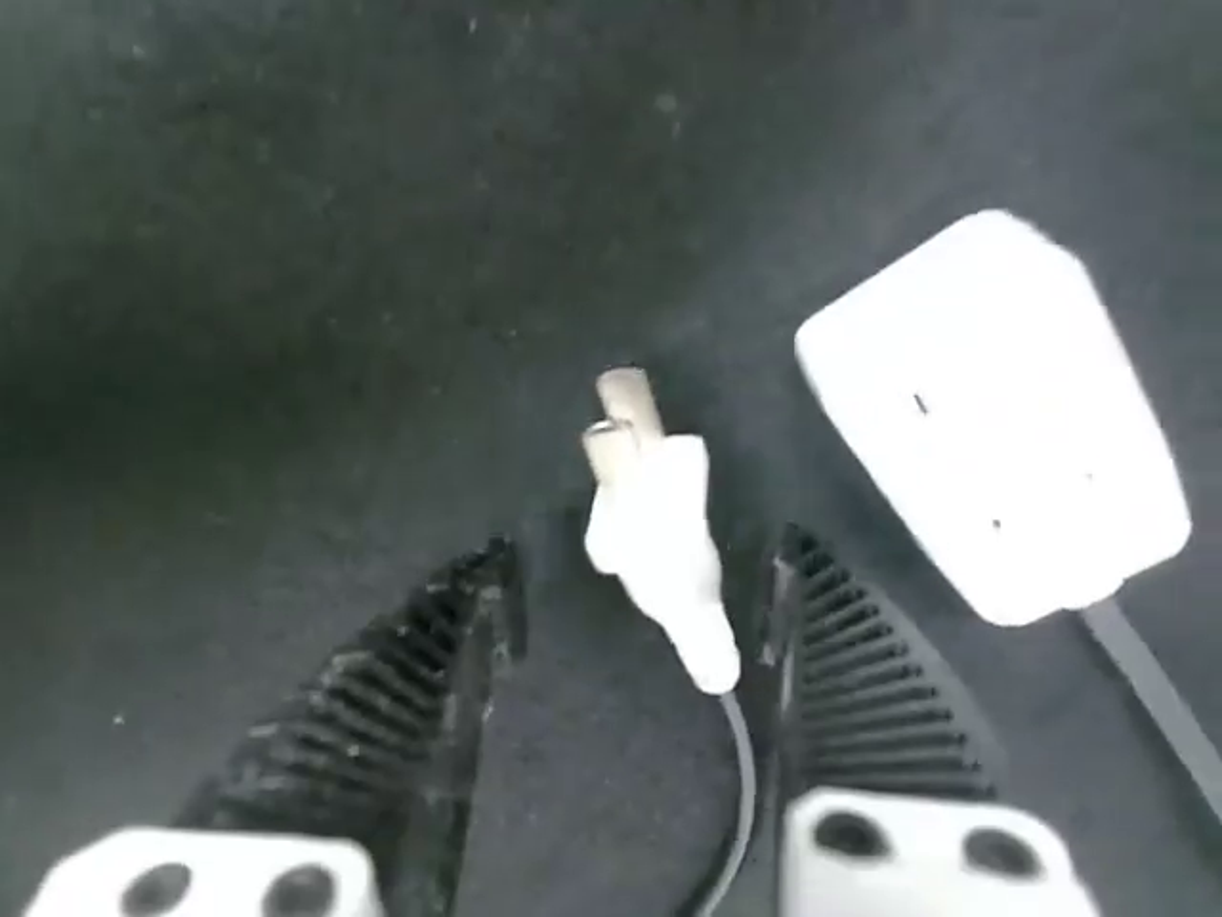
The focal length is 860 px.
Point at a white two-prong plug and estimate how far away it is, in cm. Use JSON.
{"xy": [650, 522], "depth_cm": 12.0}
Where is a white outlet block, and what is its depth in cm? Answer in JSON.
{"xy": [993, 409], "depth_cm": 10.7}
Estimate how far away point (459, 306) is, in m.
0.117
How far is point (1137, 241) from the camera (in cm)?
11.0
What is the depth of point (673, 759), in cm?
15.2
